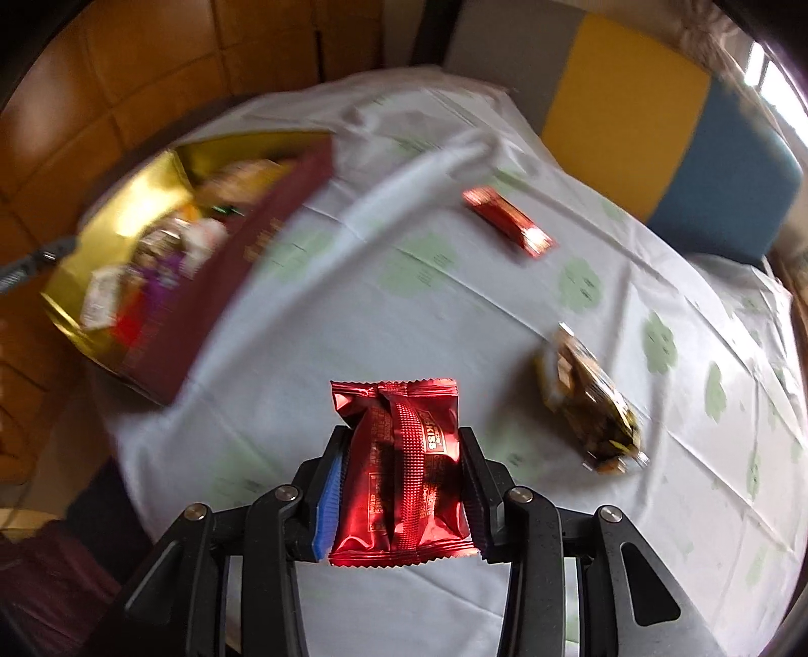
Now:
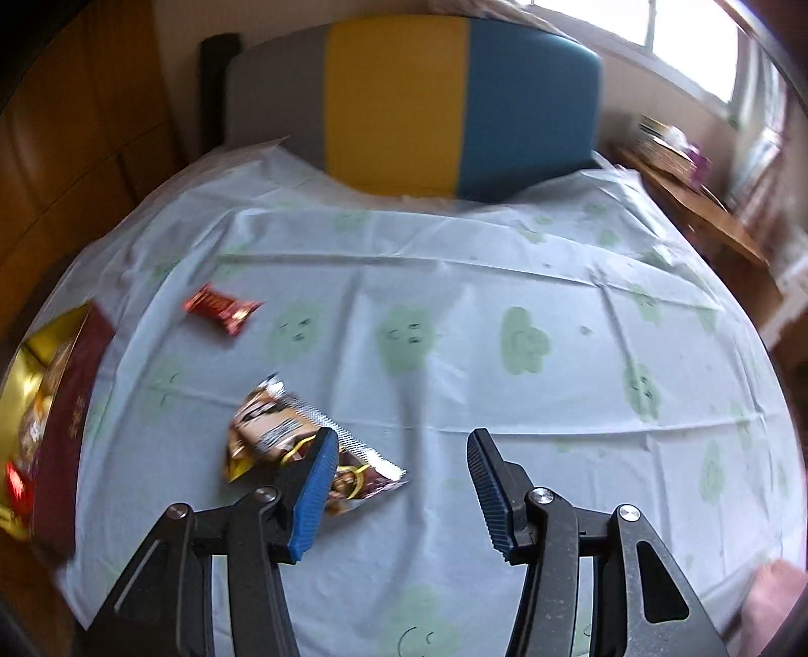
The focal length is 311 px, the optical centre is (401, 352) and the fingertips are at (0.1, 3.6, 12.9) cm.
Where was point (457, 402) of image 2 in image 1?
[680, 417]
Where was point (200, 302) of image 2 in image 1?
[492, 203]
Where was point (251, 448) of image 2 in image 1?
[580, 383]
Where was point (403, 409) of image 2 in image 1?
[653, 403]
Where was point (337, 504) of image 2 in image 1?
[616, 463]
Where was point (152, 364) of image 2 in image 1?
[404, 231]
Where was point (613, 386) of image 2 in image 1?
[744, 459]
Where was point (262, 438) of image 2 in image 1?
[595, 380]
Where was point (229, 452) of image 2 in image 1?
[557, 375]
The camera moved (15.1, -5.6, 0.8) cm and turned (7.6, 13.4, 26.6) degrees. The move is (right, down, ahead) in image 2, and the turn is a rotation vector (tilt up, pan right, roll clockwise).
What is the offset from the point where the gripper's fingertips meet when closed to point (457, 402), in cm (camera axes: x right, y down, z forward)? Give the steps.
Same point in image 1: (680, 417)
Lens distortion: too large to triangulate
Estimated depth ≈ 21.5 cm
Right of the camera = (x − centre x) × depth ÷ focal length = (457 − 401) × 21.5 ÷ 311 = 3.9 cm
Down from the camera = (y − centre y) × depth ÷ focal length = (402 − 352) × 21.5 ÷ 311 = 3.5 cm
From the fingertips = (right, down, depth) − fingertips = (3.9, 3.5, 21.5) − (0.1, 3.6, 12.9) = (3.8, -0.1, 8.6) cm
Between the fingers? no
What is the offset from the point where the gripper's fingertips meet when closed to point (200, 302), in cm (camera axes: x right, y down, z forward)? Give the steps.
Same point in image 1: (492, 203)
Lens distortion: too large to triangulate
Estimated depth ≈ 24.7 cm
Right of the camera ≈ -19.1 cm
Down from the camera ≈ -4.7 cm
From the fingertips = (right, down, depth) − fingertips = (-19.1, -4.7, 24.7) − (0.1, 3.6, 12.9) = (-19.2, -8.3, 11.8) cm
Between the fingers? no
